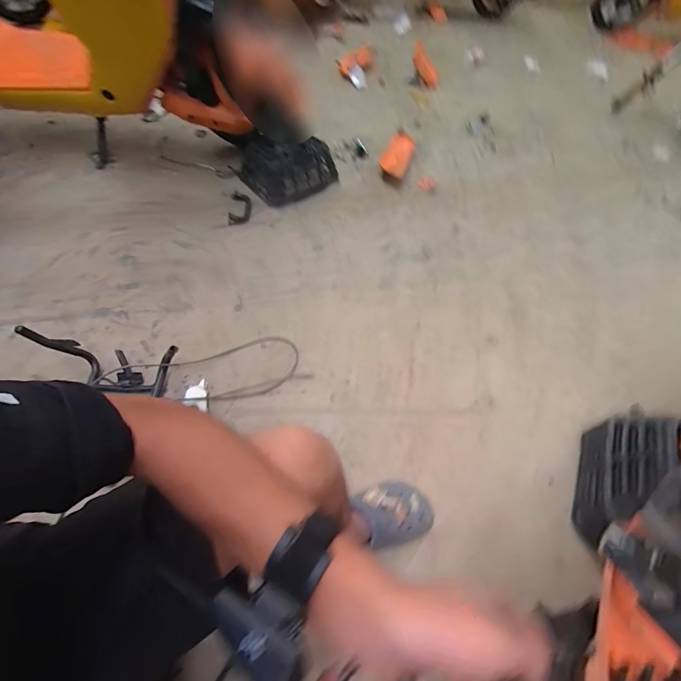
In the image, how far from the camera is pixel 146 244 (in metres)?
1.03

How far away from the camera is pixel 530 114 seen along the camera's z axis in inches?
67.02

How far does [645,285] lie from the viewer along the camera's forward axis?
3.745 ft

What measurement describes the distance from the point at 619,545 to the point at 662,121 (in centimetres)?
216.1

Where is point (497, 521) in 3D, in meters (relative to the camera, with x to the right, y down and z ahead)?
(0.332, 0.384, 0.743)

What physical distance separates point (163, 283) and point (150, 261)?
10.9 cm

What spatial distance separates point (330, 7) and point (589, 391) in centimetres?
238.0

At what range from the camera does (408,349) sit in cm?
96.4

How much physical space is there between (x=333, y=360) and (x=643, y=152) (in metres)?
1.77

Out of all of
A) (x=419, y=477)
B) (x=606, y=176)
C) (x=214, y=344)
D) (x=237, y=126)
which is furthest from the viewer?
(x=606, y=176)

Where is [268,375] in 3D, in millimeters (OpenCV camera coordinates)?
(-178, 87, 870)

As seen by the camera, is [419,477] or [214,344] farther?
[214,344]

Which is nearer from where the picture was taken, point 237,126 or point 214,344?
point 214,344

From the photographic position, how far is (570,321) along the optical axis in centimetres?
106.0

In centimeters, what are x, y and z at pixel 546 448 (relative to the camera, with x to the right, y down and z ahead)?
(49.2, 25.8, 83.8)

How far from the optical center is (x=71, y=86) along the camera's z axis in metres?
0.94

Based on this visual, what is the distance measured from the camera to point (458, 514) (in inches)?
29.56

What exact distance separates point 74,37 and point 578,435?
1722mm

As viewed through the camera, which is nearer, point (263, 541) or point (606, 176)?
point (263, 541)

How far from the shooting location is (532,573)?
2.219 feet

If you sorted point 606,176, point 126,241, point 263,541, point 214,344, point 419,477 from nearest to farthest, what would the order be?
point 263,541, point 419,477, point 214,344, point 126,241, point 606,176

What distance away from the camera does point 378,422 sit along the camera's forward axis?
84.8 cm

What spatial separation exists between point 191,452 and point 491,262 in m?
1.14
